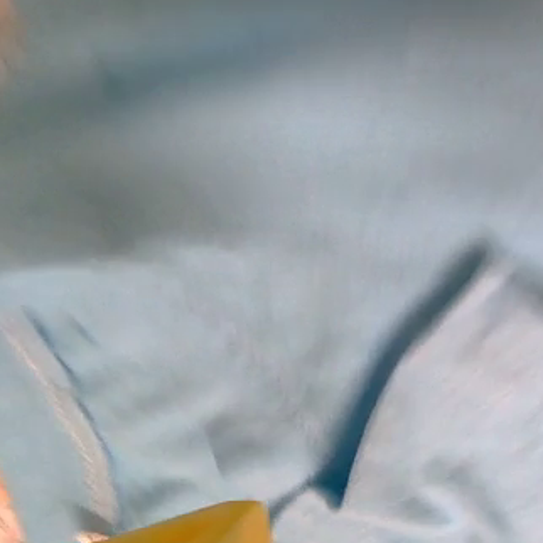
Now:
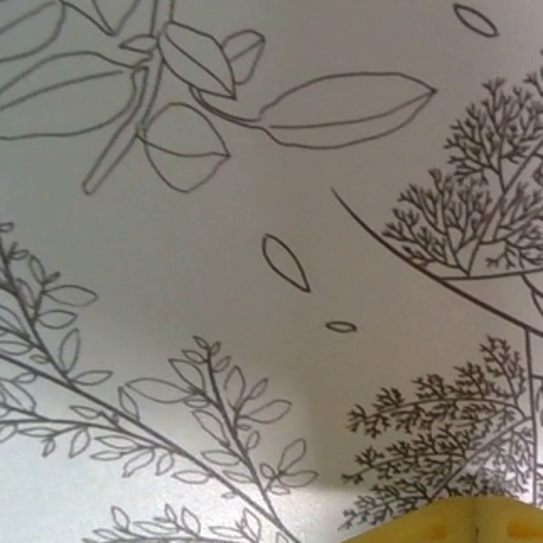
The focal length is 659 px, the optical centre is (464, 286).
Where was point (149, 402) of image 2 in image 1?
out of view
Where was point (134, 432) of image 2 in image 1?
out of view
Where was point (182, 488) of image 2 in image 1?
out of view
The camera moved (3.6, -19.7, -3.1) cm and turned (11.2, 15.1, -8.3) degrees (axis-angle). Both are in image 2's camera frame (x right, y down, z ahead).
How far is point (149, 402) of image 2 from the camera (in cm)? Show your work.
Match in image 1: out of view, so can't triangulate
Estimated depth ≈ 8.4 cm
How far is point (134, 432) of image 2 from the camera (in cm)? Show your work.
Match in image 1: out of view, so can't triangulate
Estimated depth ≈ 8.5 cm
